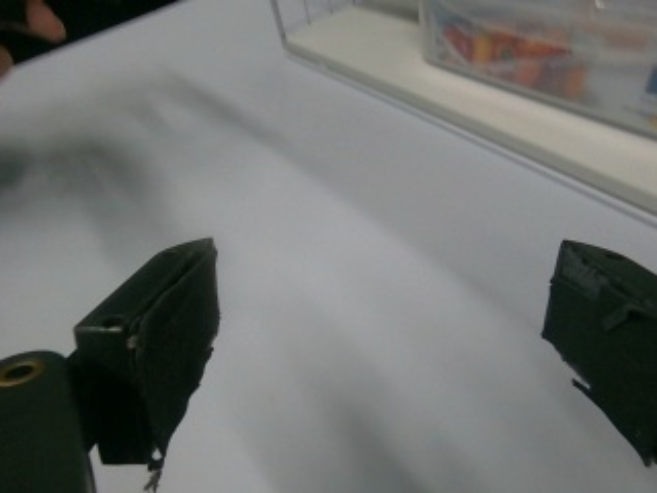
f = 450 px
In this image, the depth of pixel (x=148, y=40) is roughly 0.46 m.
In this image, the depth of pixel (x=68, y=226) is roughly 0.27 m.
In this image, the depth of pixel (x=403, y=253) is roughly 0.21 m.
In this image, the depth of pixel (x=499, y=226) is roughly 0.21 m.
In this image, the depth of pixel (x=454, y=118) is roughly 0.27 m.
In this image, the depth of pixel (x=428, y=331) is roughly 0.18 m.
